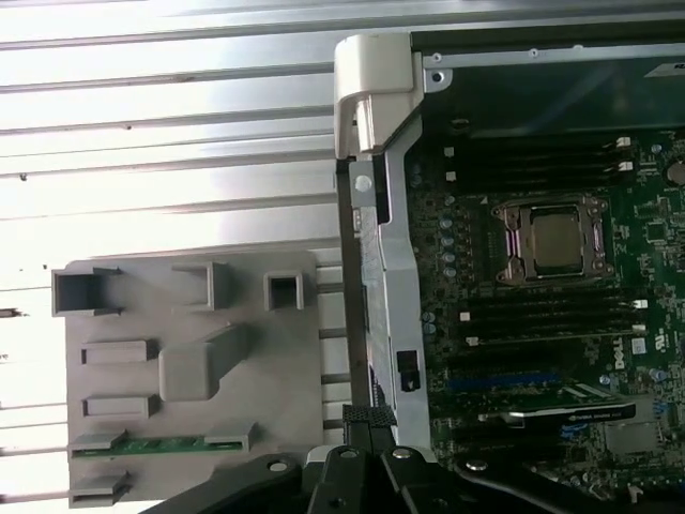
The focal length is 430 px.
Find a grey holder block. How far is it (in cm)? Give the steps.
Pixel: (194, 368)
Opposite edges: (195, 342), (213, 395)
Span in pixels = √((213 - 195)² + (395 - 342)²) = 56 px
Actual span ≈ 3.1 cm
Depth = focal length · actual span / span in pixels = 430 · 3.1 / 56 = 23.8 cm
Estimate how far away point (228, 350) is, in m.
0.29
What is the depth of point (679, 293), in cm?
36.2
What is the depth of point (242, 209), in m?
0.38
